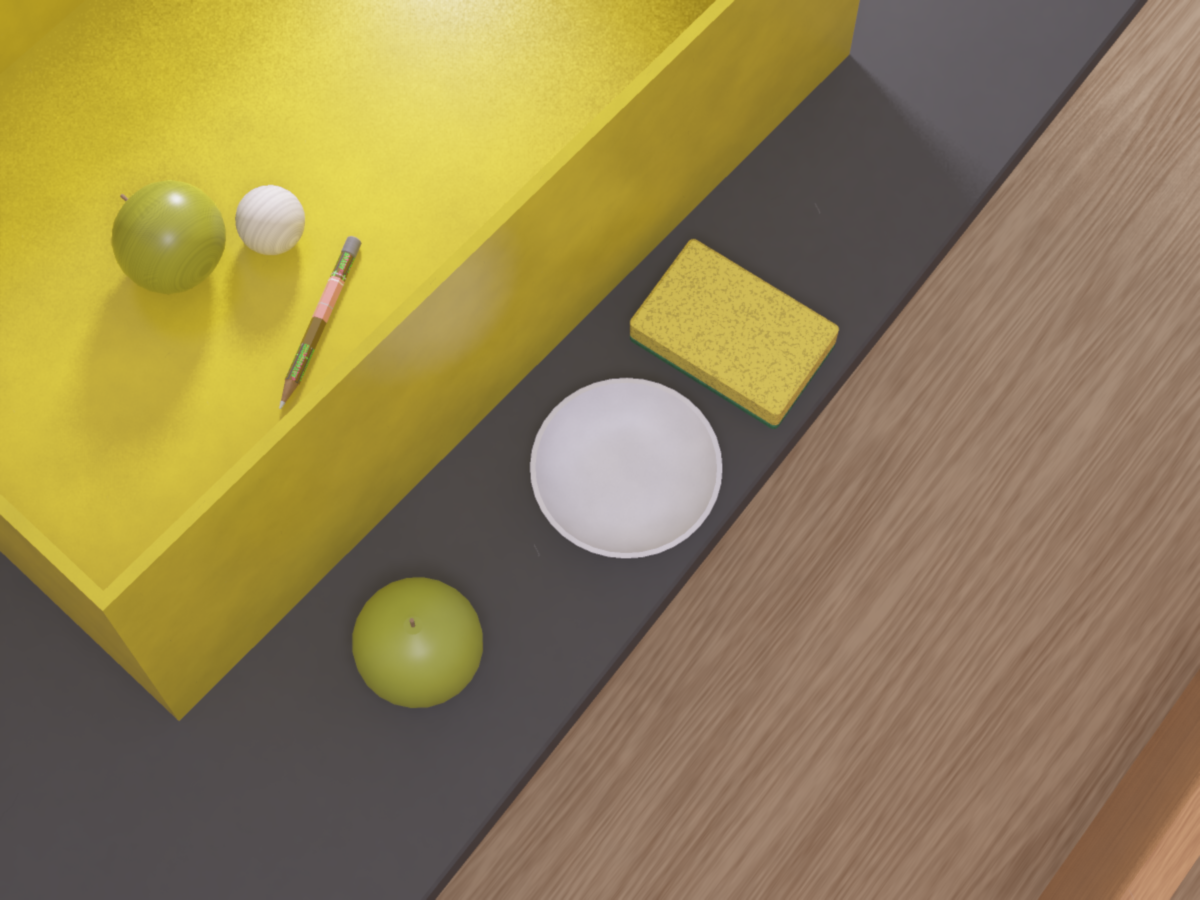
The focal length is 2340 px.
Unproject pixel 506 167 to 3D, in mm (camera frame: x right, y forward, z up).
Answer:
(-59, 1484, 179)

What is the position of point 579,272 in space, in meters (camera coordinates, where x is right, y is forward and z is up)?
(-0.012, 1.383, 0.105)

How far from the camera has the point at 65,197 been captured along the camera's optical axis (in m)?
1.478

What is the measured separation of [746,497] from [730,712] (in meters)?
0.756

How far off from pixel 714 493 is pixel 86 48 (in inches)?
20.02

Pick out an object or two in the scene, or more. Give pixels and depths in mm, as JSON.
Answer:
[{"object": "ball", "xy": [270, 220], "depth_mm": 1427}, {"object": "bowl", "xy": [626, 468], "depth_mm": 1411}]

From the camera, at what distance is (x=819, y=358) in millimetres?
1414

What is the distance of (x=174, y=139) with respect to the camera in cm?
149.2

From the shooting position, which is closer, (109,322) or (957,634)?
(109,322)

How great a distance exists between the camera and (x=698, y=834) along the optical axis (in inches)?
82.67

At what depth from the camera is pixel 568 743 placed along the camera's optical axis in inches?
83.84

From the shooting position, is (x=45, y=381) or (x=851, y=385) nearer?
(x=45, y=381)

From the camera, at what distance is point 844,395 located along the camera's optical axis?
225.0cm

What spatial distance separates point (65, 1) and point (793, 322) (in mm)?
517

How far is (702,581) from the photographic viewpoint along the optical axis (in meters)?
2.184

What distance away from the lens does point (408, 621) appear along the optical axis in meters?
1.310

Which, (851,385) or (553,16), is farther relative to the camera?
(851,385)

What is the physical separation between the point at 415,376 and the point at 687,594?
3.061 ft
